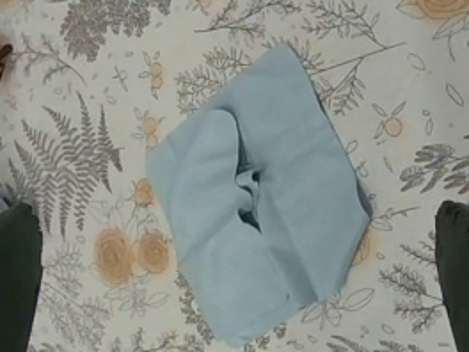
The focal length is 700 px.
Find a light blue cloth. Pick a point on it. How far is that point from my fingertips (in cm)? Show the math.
Where the fingertips would meet: pixel (235, 221), depth ≈ 14.9 cm
Light blue cloth: pixel (254, 180), depth ≈ 38.9 cm
Forward = object depth - fingertip depth = 38.9 - 14.9 = 24.0 cm
Right of the fingertips ≈ 0.8 cm
Down from the fingertips ≈ 0.9 cm
Straight-line distance = √(forward² + right² + down²) = √(24.0² + 0.8² + 0.9²) = 24.0 cm
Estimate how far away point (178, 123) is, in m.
0.436
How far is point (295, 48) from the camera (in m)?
0.377
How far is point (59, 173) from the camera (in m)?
0.515
